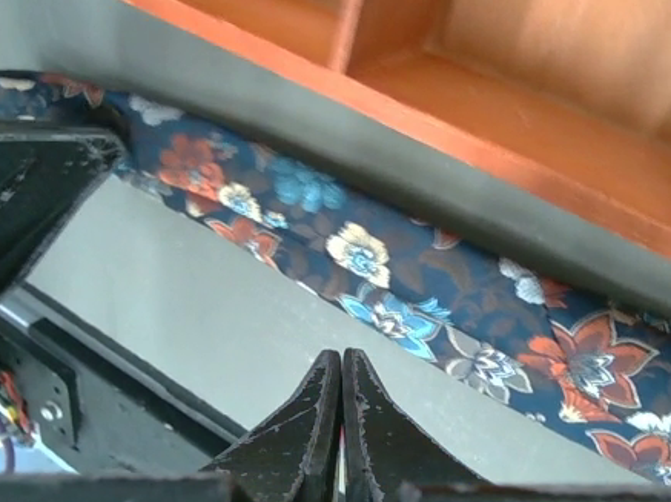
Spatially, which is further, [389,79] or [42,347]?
[42,347]

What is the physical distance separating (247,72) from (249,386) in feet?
0.486

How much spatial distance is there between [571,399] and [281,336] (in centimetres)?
12.5

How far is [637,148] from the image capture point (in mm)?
144

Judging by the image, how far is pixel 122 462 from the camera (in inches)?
15.36

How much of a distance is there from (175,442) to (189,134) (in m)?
0.202

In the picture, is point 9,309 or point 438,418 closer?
point 438,418

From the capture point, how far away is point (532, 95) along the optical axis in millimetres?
158

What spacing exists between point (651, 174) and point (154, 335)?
25.8 centimetres

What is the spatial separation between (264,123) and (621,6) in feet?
0.404

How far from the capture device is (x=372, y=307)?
215 mm

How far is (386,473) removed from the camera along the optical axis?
0.243ft

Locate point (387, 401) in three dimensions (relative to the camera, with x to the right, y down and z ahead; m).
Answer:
(0.009, 0.027, 0.105)

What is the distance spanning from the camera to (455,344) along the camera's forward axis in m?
0.202

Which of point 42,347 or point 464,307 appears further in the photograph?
point 42,347

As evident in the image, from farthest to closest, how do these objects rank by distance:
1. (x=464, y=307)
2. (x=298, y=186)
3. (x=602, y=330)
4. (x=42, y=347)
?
(x=42, y=347) > (x=298, y=186) > (x=464, y=307) > (x=602, y=330)

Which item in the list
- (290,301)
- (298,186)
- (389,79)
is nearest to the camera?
(389,79)

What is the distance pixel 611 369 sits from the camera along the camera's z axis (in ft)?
0.543

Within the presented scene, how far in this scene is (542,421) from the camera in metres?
0.198

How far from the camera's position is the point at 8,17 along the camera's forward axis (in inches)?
11.05

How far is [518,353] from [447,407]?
0.179 feet

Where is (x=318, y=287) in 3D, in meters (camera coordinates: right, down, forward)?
(-0.006, 0.014, 0.227)

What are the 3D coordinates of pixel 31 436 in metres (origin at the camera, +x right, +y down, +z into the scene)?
(-0.231, 0.142, 0.456)
